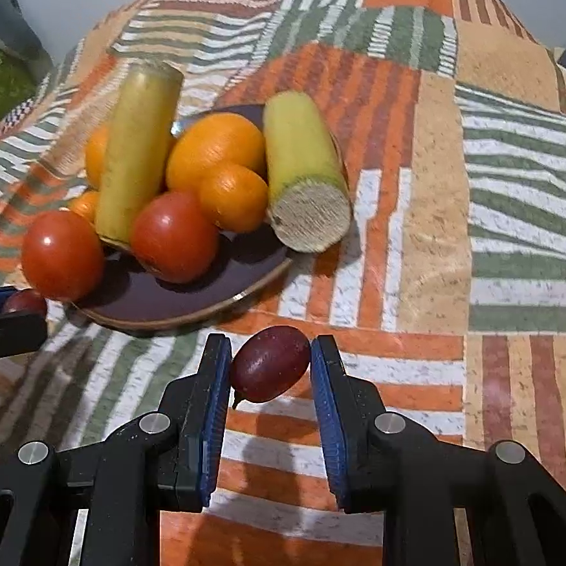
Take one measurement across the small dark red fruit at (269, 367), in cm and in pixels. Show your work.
Actual span ≈ 1.9 cm
Opposite edges: (250, 338), (285, 390)
Apparent span = √((285 − 250)² + (390 − 338)²) = 63 px
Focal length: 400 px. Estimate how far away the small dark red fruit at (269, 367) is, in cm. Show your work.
Depth = focal length × actual span ÷ apparent span = 400 × 1.9 ÷ 63 = 12.1 cm
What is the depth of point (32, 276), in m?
0.186
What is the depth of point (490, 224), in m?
0.184
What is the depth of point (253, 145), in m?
0.215
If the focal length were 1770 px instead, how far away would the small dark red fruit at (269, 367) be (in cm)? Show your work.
Depth = focal length × actual span ÷ apparent span = 1770 × 1.9 ÷ 63 = 53.4 cm
